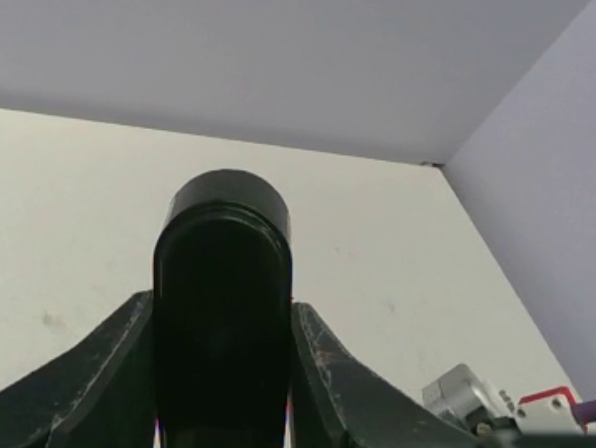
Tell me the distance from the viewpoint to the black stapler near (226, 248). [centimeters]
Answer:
It's roughly 12.4 cm from the lens.
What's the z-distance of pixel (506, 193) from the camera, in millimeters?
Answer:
959 mm, roughly.
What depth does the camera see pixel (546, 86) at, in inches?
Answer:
Roughly 36.1 in.
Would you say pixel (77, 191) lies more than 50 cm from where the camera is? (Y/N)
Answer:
Y
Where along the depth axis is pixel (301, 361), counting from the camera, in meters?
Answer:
Around 0.109 m.
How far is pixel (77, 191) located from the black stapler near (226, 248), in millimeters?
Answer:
It comes to 552 mm.
